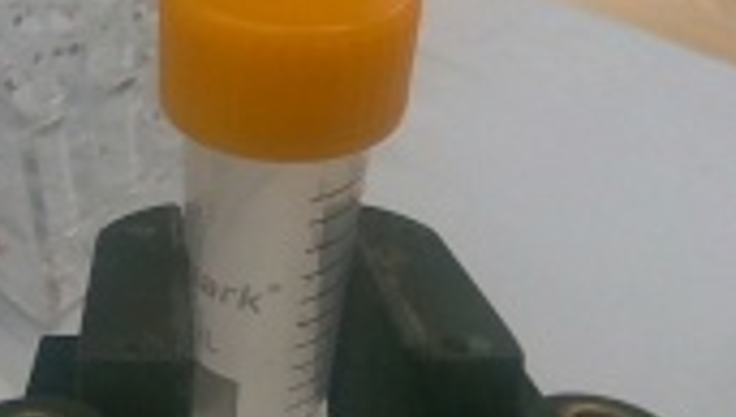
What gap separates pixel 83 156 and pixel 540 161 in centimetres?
17.1

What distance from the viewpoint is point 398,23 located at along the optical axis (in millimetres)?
68

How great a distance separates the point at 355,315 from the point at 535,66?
318 millimetres

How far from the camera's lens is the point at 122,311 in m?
0.078

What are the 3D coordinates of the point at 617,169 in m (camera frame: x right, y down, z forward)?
(0.084, -0.012, 0.349)

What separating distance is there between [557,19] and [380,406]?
0.363m

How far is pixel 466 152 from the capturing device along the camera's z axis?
1.139 ft

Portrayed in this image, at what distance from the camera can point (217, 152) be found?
72 millimetres

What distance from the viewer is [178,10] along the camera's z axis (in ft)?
0.217

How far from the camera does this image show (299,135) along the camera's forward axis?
0.069 meters

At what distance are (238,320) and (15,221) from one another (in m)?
0.176

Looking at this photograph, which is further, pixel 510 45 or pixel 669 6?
pixel 669 6

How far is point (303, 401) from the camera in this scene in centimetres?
9.2

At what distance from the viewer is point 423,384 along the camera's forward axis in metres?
0.077

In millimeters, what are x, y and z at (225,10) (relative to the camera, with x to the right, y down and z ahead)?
(-10, -13, 65)

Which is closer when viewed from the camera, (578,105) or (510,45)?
(578,105)

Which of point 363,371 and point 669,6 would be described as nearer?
point 363,371

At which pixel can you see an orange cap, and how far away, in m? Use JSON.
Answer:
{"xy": [286, 40], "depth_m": 0.064}
